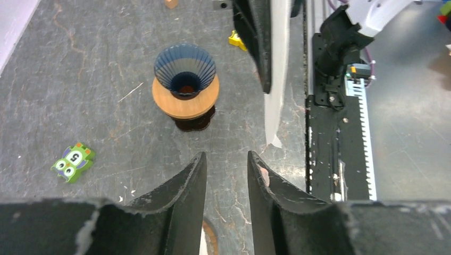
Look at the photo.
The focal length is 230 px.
From the fingertips, the distance to the filter comes to 30 centimeters.
